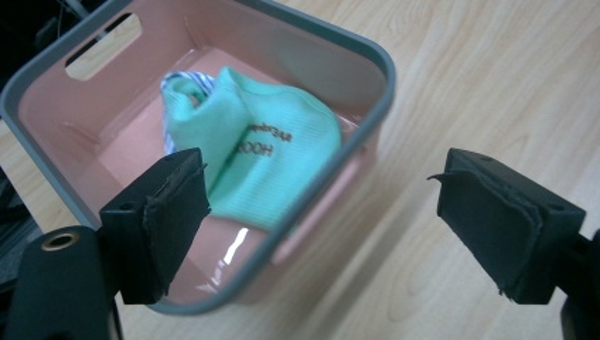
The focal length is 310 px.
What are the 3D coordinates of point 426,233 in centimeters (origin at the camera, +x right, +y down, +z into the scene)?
(9.1, 4.5, 22.1)

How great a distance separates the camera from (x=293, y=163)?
0.788 ft

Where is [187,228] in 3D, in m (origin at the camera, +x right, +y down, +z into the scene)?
(-0.033, 0.017, 0.089)

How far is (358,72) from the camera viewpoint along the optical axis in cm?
21.3

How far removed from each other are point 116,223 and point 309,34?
0.632 ft

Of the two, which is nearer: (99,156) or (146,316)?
(146,316)

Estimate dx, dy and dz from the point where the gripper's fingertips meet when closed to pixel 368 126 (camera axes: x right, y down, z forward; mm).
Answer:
(28, -26, 61)

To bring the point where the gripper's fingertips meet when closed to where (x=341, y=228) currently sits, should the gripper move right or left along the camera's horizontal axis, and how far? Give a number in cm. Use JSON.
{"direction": "right", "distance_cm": 2.2}

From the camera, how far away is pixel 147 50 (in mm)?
314

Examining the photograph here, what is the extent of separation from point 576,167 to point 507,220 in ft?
0.689

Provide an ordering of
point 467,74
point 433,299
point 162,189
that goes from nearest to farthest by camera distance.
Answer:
point 162,189, point 433,299, point 467,74

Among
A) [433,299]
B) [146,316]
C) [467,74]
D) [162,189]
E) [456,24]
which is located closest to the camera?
[162,189]

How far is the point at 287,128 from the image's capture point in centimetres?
25.0

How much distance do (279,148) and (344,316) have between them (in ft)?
0.429

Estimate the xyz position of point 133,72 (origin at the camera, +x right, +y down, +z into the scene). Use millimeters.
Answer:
(-172, -101, 315)

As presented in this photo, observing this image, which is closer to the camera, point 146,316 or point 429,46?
point 146,316

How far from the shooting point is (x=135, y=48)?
0.304 metres

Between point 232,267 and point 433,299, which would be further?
point 232,267

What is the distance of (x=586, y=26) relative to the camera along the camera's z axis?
269 millimetres

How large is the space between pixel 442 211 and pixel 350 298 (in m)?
0.135

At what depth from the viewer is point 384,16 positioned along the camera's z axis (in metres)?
0.321

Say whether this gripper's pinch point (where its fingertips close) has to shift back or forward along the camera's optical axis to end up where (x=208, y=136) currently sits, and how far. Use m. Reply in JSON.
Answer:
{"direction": "forward", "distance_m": 0.104}

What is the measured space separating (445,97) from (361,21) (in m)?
0.126

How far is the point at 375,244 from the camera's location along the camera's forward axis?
22.4 centimetres

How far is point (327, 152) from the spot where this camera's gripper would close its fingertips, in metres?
0.131

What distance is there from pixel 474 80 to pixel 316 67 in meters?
0.142

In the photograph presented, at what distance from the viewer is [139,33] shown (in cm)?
30.4
